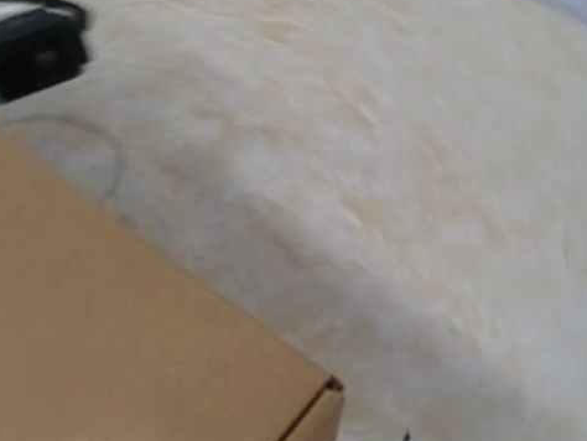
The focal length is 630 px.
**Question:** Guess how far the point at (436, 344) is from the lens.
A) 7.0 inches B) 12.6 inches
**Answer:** B

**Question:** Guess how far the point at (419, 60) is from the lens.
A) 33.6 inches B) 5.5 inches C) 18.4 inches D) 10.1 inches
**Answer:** C

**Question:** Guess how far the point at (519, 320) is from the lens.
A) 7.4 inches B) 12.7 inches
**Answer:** B

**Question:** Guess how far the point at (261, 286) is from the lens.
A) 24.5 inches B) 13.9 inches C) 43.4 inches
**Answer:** B

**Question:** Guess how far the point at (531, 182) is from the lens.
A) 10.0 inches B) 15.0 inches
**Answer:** B

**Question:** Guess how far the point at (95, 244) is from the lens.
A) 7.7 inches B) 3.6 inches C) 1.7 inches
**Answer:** A

